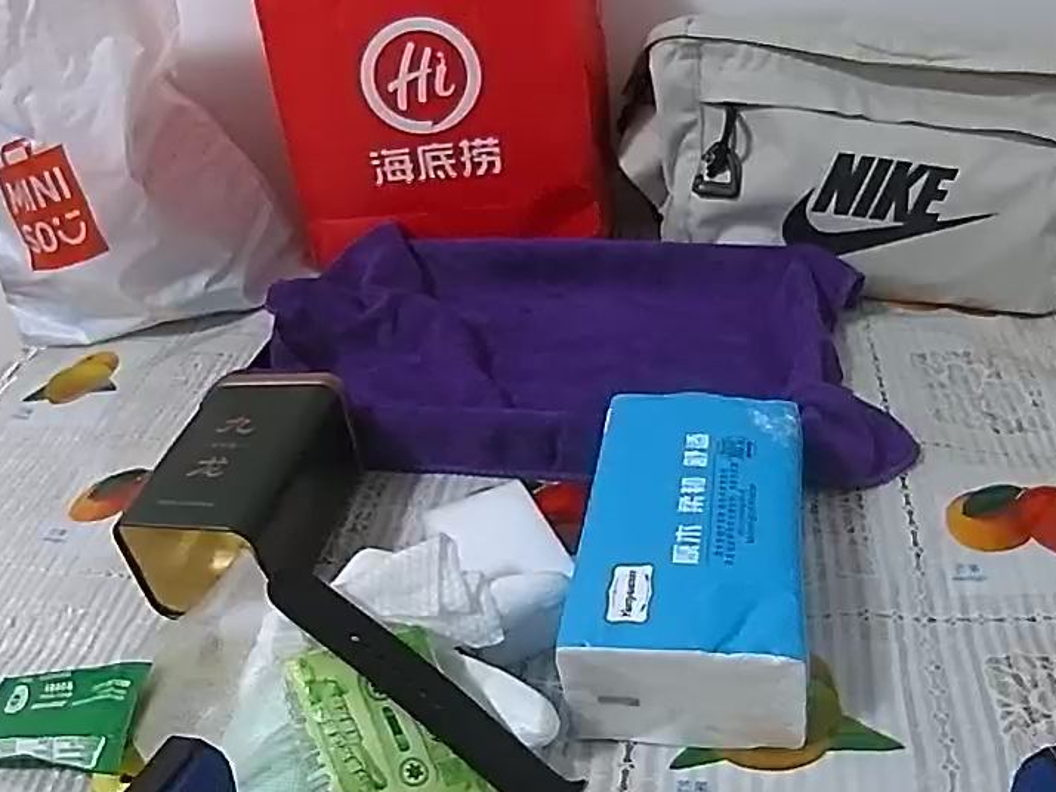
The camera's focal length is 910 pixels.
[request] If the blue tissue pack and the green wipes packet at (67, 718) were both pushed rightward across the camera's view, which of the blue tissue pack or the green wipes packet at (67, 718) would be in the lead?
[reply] the blue tissue pack
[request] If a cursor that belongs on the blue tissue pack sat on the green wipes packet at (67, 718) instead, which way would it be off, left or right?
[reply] left
